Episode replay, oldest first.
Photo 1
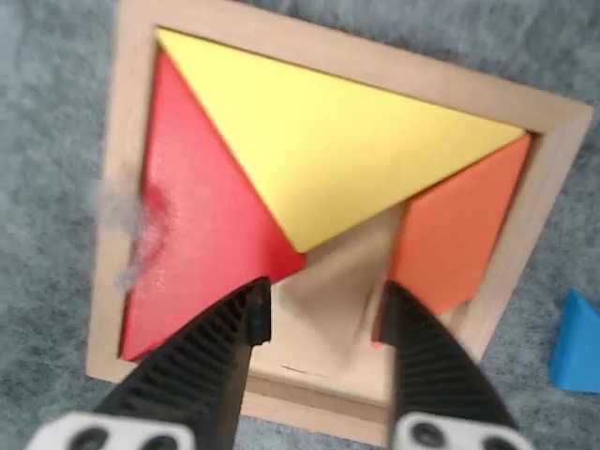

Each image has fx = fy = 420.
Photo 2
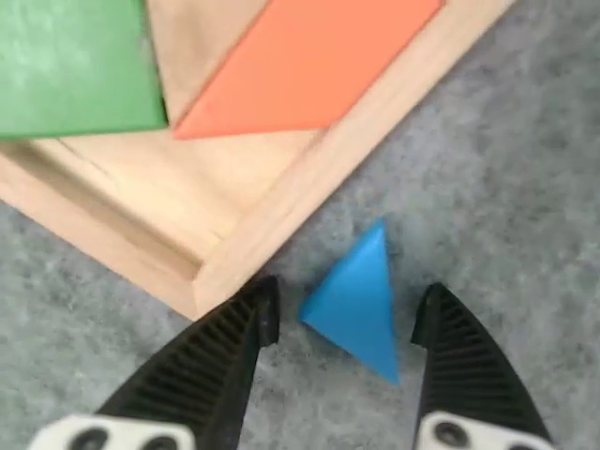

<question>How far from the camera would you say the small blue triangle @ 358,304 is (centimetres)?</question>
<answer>10.9 centimeters</answer>
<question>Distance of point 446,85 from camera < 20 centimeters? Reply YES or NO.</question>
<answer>YES</answer>
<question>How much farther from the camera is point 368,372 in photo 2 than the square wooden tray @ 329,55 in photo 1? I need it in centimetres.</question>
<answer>2.4 centimeters</answer>
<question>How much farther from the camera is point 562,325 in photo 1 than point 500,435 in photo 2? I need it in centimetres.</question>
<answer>6.4 centimeters</answer>
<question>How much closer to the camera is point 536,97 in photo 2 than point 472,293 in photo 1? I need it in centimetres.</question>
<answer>2.5 centimeters</answer>
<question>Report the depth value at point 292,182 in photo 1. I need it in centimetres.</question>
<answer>11.5 centimeters</answer>
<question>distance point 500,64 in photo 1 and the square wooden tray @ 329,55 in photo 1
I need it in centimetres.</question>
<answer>4.6 centimeters</answer>
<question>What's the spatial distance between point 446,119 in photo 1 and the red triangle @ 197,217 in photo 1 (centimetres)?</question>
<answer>7.2 centimeters</answer>
